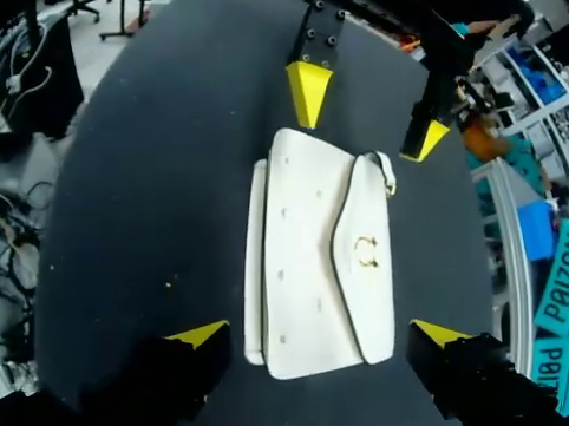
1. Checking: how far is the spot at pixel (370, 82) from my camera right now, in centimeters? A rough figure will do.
That's 40 cm.
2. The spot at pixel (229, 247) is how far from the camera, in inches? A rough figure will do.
9 in, roughly.
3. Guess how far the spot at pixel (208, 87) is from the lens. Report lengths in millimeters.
About 270 mm.
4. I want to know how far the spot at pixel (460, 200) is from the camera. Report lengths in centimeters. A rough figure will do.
It's 39 cm away.
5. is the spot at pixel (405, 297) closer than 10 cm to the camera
No.
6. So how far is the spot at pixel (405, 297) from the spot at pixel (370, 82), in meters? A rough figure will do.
Looks like 0.37 m.
